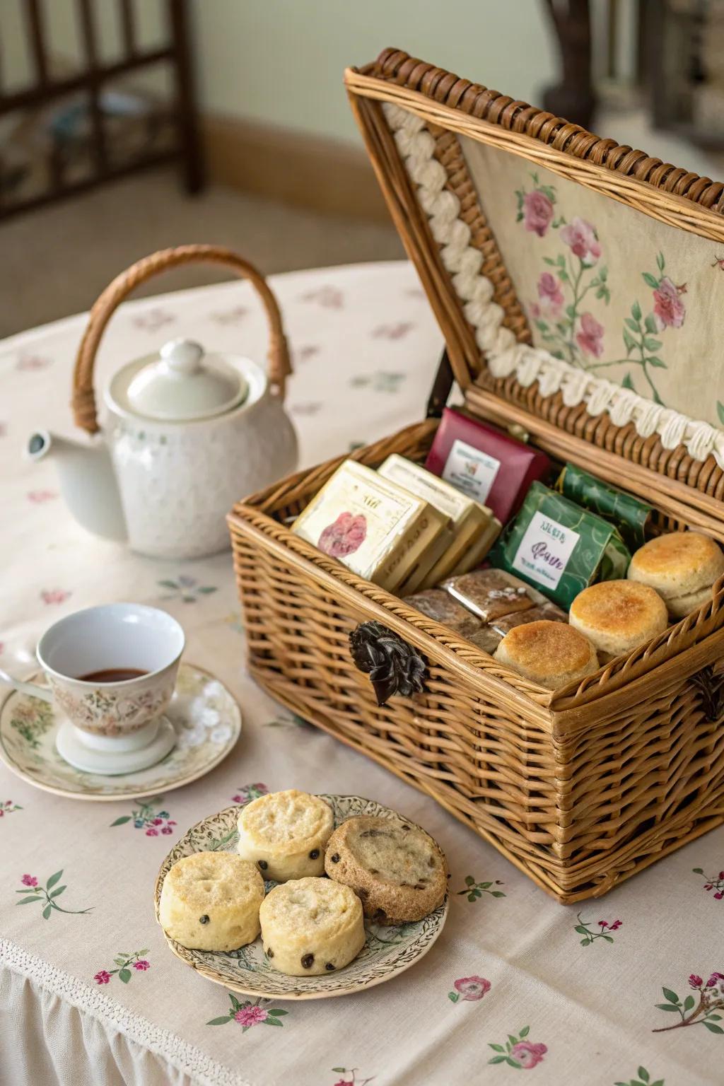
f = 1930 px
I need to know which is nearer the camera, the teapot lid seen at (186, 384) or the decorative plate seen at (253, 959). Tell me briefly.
I'd say the decorative plate.

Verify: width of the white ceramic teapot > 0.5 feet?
yes

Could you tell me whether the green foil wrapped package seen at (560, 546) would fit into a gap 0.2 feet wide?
no

